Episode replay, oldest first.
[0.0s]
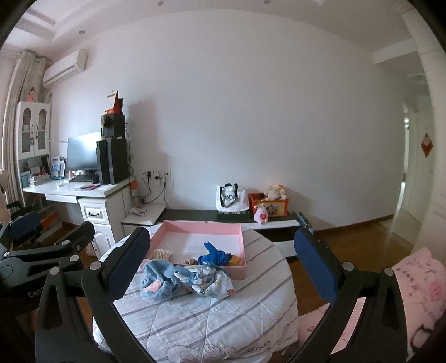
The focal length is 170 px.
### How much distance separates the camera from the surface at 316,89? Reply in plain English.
Estimated at 1.53 metres.

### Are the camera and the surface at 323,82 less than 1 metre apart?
nope

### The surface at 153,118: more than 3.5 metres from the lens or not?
nope

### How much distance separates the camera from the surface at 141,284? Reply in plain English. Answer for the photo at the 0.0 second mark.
0.36 metres or so.

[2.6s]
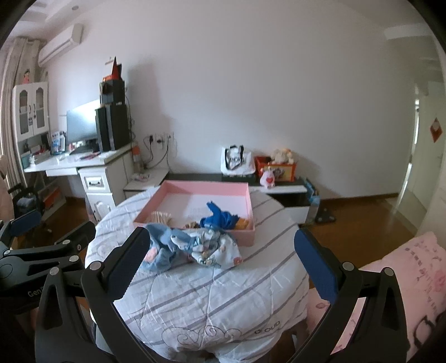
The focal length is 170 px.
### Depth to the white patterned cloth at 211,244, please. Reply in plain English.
Approximately 0.32 metres.

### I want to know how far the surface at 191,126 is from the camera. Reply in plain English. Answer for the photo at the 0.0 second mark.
Looks like 1.59 metres.

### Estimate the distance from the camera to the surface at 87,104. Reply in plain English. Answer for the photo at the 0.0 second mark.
Estimated at 1.49 metres.

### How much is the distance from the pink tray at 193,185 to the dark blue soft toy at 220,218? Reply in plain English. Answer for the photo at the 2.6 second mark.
I get 0.26 metres.

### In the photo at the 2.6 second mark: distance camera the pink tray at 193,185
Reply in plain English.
It's roughly 0.62 metres from the lens.

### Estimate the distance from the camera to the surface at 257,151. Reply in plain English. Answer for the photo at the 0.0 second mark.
It's 1.67 metres away.

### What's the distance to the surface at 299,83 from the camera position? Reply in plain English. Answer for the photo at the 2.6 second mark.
The depth is 1.37 metres.

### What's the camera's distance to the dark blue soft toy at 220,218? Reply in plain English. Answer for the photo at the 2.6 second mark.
About 0.38 metres from the camera.

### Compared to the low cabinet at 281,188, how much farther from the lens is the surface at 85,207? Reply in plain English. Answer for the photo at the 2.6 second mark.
Approximately 0.36 metres.

